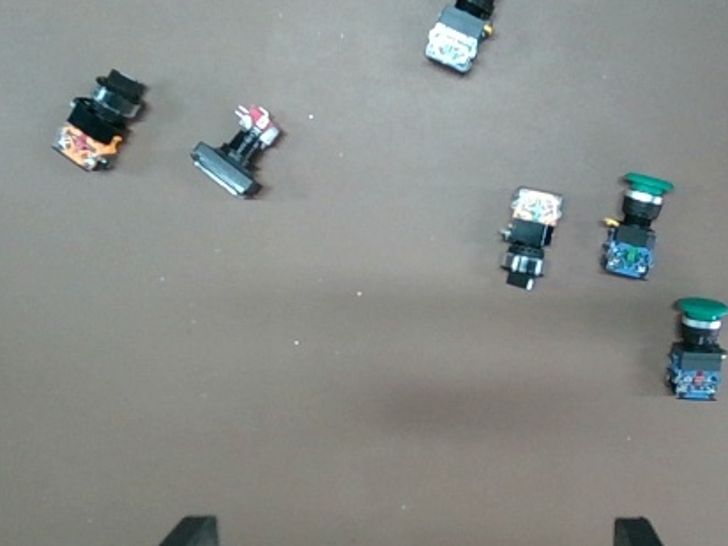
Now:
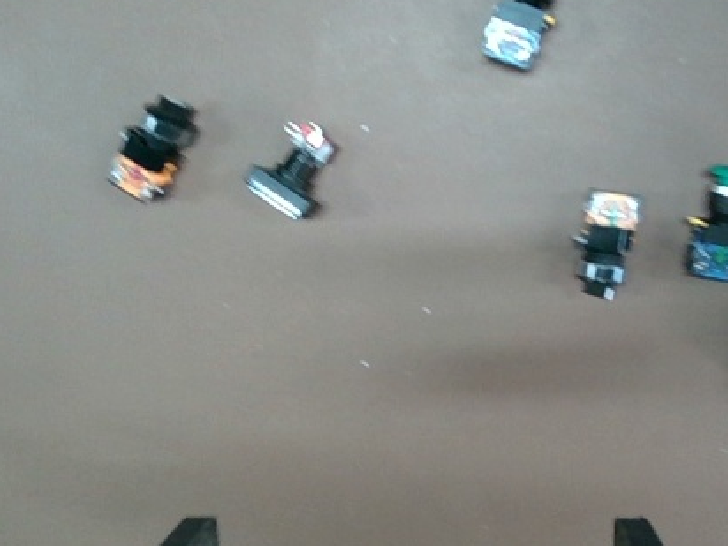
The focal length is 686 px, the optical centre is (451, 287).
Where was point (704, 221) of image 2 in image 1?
[617, 222]
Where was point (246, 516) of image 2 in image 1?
[167, 491]
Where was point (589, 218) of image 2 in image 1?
[515, 213]
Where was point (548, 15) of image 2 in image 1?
[488, 25]
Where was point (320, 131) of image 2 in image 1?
[268, 116]
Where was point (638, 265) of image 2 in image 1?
[557, 260]
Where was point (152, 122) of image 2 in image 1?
[103, 94]
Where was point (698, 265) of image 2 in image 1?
[611, 263]
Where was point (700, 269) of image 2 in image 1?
[613, 266]
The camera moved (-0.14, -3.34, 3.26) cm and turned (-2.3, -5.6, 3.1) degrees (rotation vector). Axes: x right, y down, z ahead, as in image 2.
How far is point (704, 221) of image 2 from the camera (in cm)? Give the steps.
In image 1: (617, 222)
Lens distortion: small
Corrected for the turn = (617, 222) rotated by (2.3, 5.6, -3.1) degrees = (686, 181)
Parallax in y = 181 - 221 = -40 px
Pixels from centre = 181 - 287 = -106 px
Depth = (focal length * move down - pixels from centre * move ahead) / parallax = (686 * (-3.34) - (-106) * 3.26) / (-40) = (-2291.24 - (-345.56)) / (-40) = -1945.68 / (-40) = 48.6 cm
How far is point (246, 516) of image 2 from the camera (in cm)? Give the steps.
In image 1: (167, 491)
Lens distortion: small
Corrected for the turn = (167, 491) rotated by (2.3, 5.6, -3.1) degrees = (255, 468)
Parallax in y = 468 - 516 = -48 px
Pixels from centre = 468 - 287 = 181 px
Depth = (focal length * move down - pixels from centre * move ahead) / parallax = (686 * (-3.34) - 181 * 3.26) / (-48) = (-2291.24 - 590.06) / (-48) = -2881.3 / (-48) = 60.0 cm
